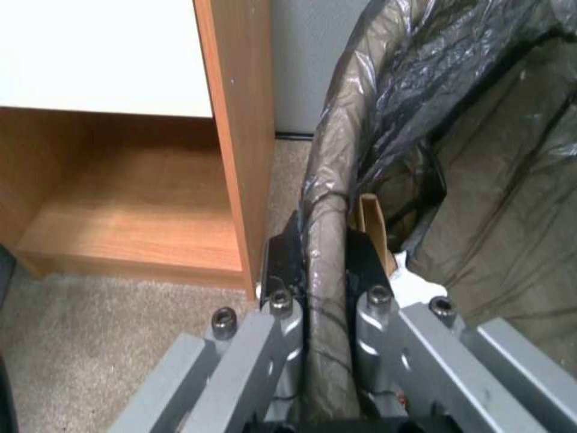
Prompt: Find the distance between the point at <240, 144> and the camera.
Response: 13.9 in

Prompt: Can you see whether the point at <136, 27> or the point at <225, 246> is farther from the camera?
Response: the point at <225, 246>

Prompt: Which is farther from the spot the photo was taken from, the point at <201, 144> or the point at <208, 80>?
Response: the point at <201, 144>

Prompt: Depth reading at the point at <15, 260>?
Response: 21.5 in

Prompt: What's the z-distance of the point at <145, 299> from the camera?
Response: 20.7 in

